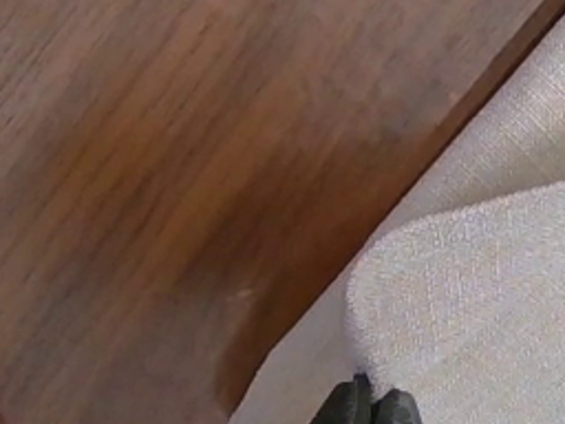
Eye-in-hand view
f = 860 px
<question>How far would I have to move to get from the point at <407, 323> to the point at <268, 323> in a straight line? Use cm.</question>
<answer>Somewhere around 3.2cm.</answer>
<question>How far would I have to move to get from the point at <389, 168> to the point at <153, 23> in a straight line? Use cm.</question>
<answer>Somewhere around 5.9cm.</answer>
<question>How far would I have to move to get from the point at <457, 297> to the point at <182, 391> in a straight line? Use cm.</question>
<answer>Somewhere around 6.8cm.</answer>
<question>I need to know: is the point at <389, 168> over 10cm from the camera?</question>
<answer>Yes</answer>
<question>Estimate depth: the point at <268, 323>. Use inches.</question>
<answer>Maybe 7.9in.</answer>
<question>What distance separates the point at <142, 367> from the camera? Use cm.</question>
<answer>Roughly 20.2cm from the viewpoint.</answer>
